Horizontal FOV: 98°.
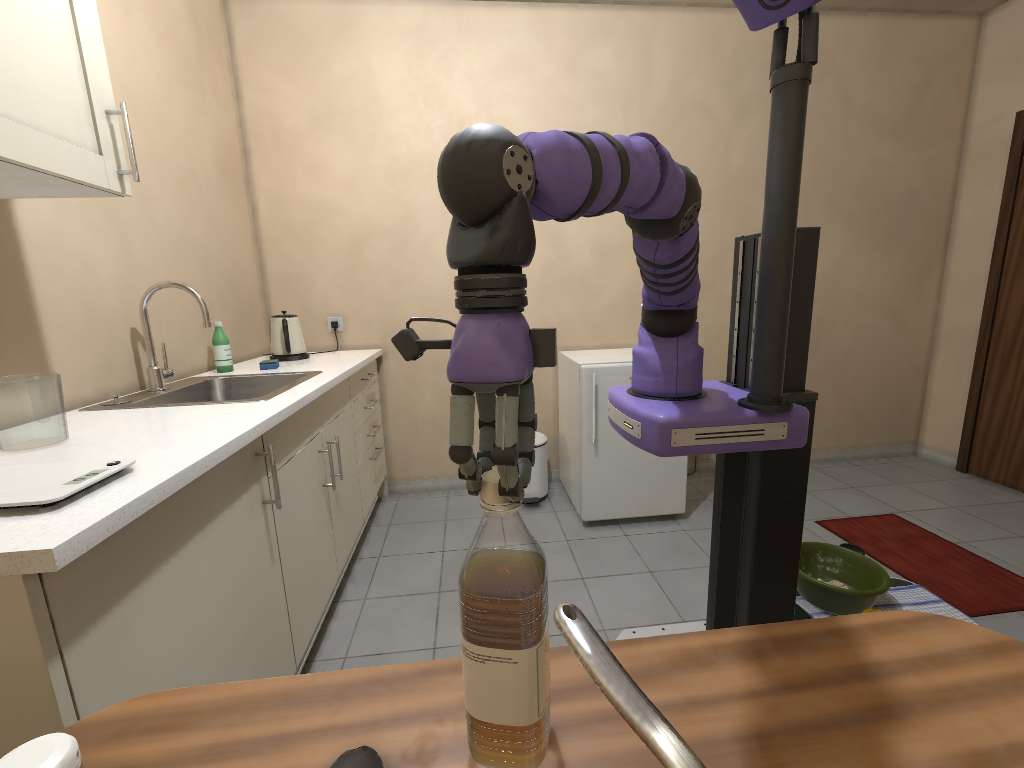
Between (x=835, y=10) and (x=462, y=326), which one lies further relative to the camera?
(x=835, y=10)

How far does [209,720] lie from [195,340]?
1.762 metres

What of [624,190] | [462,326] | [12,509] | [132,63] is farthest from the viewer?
[132,63]

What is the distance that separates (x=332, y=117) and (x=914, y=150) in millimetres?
3412

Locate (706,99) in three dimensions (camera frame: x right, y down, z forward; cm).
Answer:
(110.4, -161.5, 251.1)

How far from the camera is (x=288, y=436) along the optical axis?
1.299 meters

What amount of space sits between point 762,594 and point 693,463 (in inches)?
80.81

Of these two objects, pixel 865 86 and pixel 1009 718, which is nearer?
pixel 1009 718

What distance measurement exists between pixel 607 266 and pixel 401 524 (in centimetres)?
188.0

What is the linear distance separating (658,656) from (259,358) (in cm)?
237.1

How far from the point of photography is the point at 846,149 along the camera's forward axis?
2645 millimetres

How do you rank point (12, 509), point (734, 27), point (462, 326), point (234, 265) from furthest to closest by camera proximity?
point (734, 27)
point (234, 265)
point (12, 509)
point (462, 326)

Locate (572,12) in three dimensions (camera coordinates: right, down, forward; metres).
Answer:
(0.323, -1.981, 2.359)

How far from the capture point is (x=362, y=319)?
8.362 feet

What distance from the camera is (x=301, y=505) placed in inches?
53.85

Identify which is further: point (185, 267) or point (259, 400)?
point (185, 267)

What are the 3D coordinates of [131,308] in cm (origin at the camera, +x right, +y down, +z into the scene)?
(-128.1, -25.4, 148.9)

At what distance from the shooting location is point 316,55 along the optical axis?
227.8 cm

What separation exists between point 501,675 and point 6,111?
1.228 meters

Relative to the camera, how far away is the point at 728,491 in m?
1.038

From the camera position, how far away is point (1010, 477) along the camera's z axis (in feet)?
8.341

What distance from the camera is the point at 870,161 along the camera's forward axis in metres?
2.673

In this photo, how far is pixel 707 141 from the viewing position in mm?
2555
